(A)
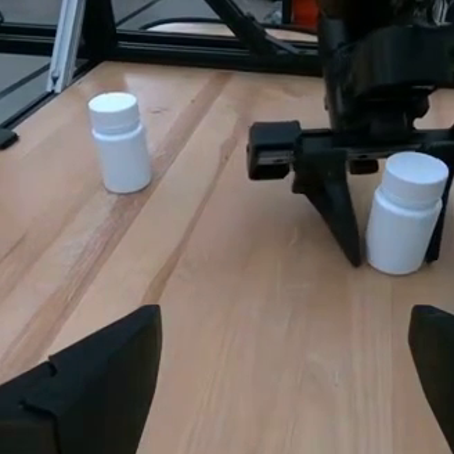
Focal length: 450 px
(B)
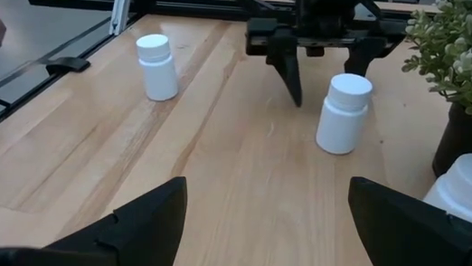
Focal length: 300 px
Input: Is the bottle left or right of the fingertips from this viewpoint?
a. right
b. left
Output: a.
